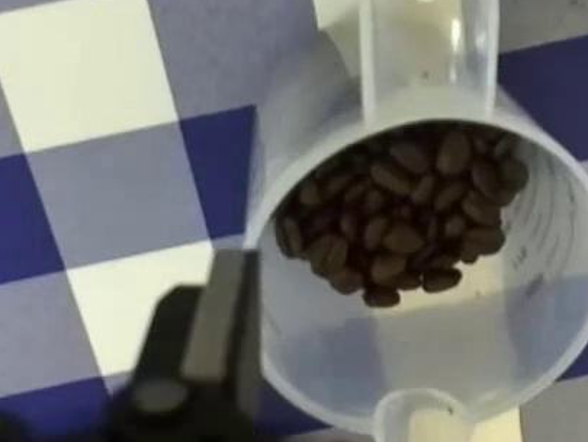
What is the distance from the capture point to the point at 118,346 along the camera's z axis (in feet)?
1.140

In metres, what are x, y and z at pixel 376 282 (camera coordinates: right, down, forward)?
(0.022, 0.016, 0.284)

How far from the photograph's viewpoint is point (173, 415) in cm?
11.5

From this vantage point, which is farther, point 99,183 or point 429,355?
point 99,183

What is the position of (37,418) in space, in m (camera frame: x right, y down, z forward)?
(-0.084, 0.065, 0.359)

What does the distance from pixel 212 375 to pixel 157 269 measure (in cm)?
21.3

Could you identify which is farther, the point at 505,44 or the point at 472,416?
the point at 505,44

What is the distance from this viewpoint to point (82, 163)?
0.313 meters

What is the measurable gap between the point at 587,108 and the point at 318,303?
0.340 ft

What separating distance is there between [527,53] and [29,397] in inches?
7.61

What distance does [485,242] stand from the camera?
28.6 centimetres

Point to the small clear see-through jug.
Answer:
(463, 349)

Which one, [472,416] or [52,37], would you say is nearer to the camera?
[472,416]

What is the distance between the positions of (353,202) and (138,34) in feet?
0.248

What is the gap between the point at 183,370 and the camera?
0.413 feet

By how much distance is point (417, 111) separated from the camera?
217 millimetres

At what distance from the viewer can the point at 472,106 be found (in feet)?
0.710

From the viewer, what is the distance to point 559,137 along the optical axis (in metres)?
0.322
